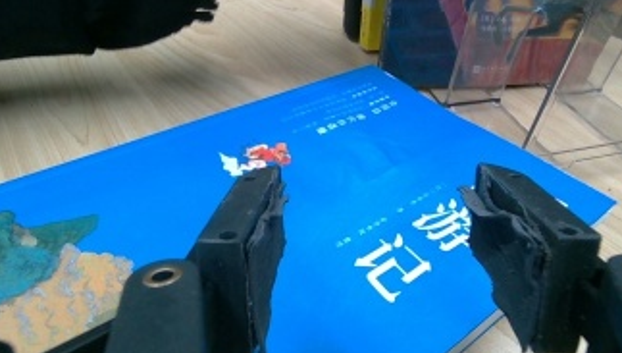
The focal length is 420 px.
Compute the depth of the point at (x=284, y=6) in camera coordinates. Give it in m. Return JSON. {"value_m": 0.426}
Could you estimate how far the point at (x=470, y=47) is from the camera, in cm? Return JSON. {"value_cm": 26.0}
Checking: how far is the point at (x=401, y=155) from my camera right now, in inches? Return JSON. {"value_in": 8.2}
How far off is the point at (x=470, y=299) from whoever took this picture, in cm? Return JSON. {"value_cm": 14.7}
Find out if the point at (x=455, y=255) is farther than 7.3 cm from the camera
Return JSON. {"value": true}
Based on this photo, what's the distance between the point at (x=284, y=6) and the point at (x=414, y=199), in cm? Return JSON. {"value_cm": 31.2}
